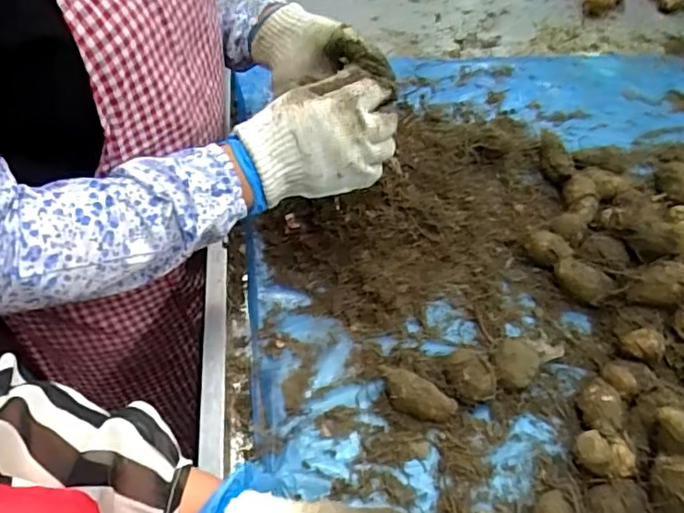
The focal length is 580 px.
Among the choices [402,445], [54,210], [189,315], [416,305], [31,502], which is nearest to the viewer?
[31,502]

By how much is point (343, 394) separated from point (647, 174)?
463mm

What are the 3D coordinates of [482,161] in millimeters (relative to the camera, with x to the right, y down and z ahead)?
(164, -112, 681)

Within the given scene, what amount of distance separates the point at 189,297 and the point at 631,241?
17.84 inches

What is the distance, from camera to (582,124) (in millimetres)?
746

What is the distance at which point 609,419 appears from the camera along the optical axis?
0.477 meters

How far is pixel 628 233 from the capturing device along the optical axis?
56.4cm

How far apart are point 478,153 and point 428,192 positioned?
87 millimetres

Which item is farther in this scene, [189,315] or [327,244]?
[189,315]

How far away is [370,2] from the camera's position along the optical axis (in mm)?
898

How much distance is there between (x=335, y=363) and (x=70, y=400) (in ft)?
0.793

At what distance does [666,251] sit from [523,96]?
0.308 m

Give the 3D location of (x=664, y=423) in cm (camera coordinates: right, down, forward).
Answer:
(24.5, 12.6, 44.3)

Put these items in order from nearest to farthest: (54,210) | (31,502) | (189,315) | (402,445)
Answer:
(31,502) → (54,210) → (402,445) → (189,315)

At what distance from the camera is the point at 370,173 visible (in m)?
0.483

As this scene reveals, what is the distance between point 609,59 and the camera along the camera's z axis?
83.7cm

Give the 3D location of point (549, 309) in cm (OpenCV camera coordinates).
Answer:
(20.6, 5.3, 57.7)

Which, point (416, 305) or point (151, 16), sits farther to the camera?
point (416, 305)

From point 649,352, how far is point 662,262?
8.6 cm

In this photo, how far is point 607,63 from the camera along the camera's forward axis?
83.0 cm

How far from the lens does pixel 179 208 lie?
0.427 meters

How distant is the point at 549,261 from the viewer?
58.9 centimetres

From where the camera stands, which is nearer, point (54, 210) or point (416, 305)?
point (54, 210)
